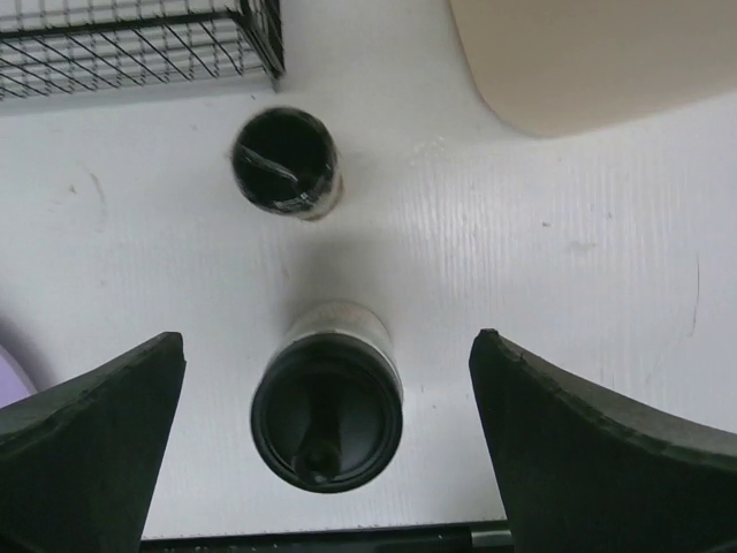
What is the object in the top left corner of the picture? It is a black wire mesh basket or rack.
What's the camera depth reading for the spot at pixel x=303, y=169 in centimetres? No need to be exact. 19
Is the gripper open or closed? The gripper is open.
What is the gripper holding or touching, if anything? Nothing
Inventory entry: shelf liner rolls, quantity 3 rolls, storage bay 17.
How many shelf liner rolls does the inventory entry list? The entry lists 3 rolls of shelf liner.
